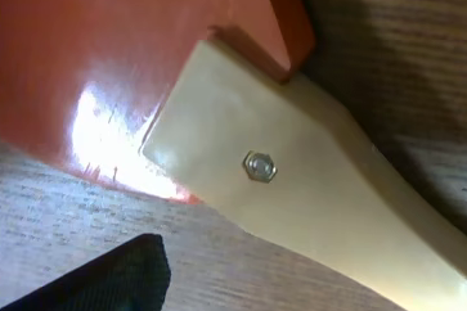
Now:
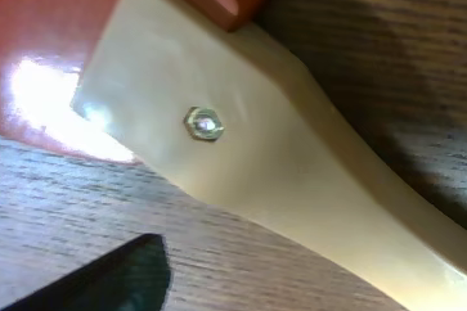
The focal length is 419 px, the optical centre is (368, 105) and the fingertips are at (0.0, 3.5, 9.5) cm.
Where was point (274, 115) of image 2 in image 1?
[323, 156]
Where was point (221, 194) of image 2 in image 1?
[273, 231]
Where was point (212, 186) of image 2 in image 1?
[266, 224]
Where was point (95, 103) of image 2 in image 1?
[164, 148]
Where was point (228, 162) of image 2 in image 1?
[281, 199]
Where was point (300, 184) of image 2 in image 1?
[345, 221]
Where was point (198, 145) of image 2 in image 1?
[255, 185]
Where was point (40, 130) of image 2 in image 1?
[113, 172]
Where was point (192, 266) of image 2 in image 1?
[233, 296]
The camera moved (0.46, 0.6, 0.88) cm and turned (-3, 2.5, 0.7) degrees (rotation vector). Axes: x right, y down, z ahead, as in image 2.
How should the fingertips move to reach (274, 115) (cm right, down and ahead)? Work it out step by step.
In image 1: (323, 156)
Lens distortion: small
Corrected for the turn = (323, 156) rotated by (3, -2.5, -0.7) degrees = (305, 135)
Parallax in x = 305 - 274 = 31 px
Pixels from centre = 305 - 368 = -63 px
Depth = (focal length · move right - pixels from centre · move ahead) / parallax = (419 · 0.46 - (-63) · 0.88) / 31 = (192.74 - (-55.44)) / 31 = 248.18 / 31 = 8.0 cm
Right of the camera = (x - centre x) · depth / focal length = (274 - 368) · 8.0 / 419 = -1.8 cm
Down from the camera = (y - centre y) · depth / focal length = (115 - 105) · 8.0 / 419 = 0.2 cm
From the fingertips = (right, down, depth) - fingertips = (-1.8, 0.2, 8.0) - (0.0, 3.5, 9.5) = (-1.8, -3.3, -1.5) cm
Between the fingers? no
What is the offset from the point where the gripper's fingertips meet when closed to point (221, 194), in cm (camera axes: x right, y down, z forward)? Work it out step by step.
In image 1: (273, 231)
Lens distortion: small
Corrected for the turn = (273, 231) rotated by (3, -2.5, -0.7) degrees = (257, 210)
Parallax in x = 257 - 221 = 36 px
Pixels from centre = 257 - 368 = -111 px
Depth = (focal length · move right - pixels from centre · move ahead) / parallax = (419 · 0.46 - (-111) · 0.88) / 36 = (192.74 - (-97.68)) / 36 = 290.42 / 36 = 8.1 cm
Right of the camera = (x - centre x) · depth / focal length = (221 - 368) · 8.1 / 419 = -2.8 cm
Down from the camera = (y - centre y) · depth / focal length = (194 - 105) · 8.1 / 419 = 1.7 cm
From the fingertips = (right, down, depth) - fingertips = (-2.8, 1.7, 8.1) - (0.0, 3.5, 9.5) = (-2.8, -1.8, -1.4) cm
Between the fingers? no
